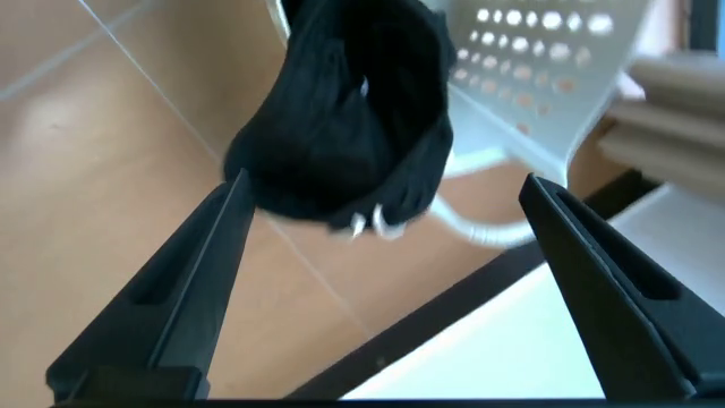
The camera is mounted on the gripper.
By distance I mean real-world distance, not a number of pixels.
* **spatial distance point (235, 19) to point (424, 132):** 37 cm
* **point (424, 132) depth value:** 27 cm
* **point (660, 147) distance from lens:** 67 cm
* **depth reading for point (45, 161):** 46 cm
